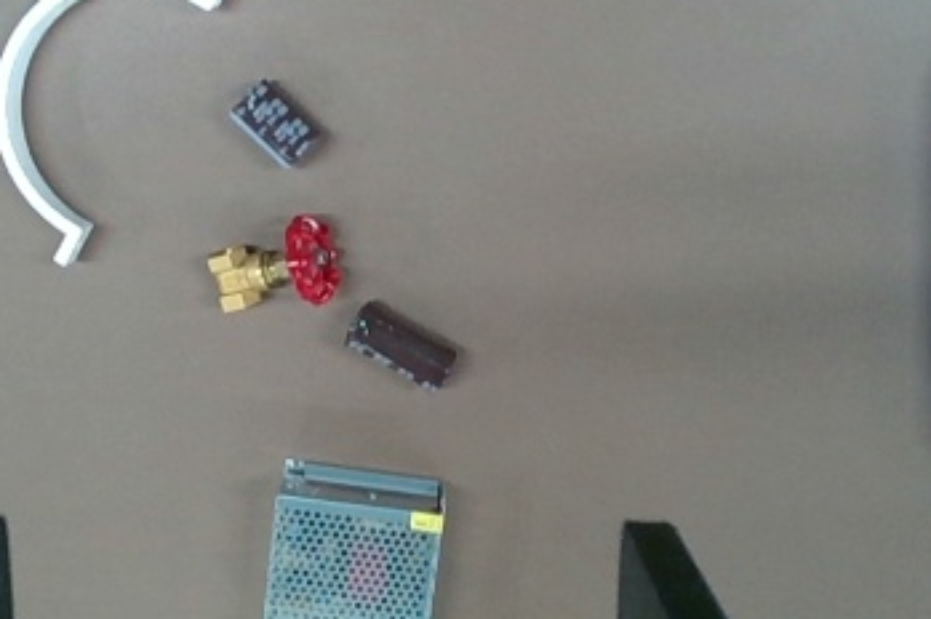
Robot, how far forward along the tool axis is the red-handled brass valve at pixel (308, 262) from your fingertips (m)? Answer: The fingertips would draw even with the red-handled brass valve at pixel (308, 262) after a forward move of 0.412 m.
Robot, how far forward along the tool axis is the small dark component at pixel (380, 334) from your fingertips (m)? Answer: The fingertips would draw even with the small dark component at pixel (380, 334) after a forward move of 0.436 m.
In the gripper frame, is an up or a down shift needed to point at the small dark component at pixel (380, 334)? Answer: In the end effector's frame, pointing straight at the small dark component at pixel (380, 334) requires the gripper to move down.
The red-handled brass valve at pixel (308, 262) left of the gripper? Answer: Yep
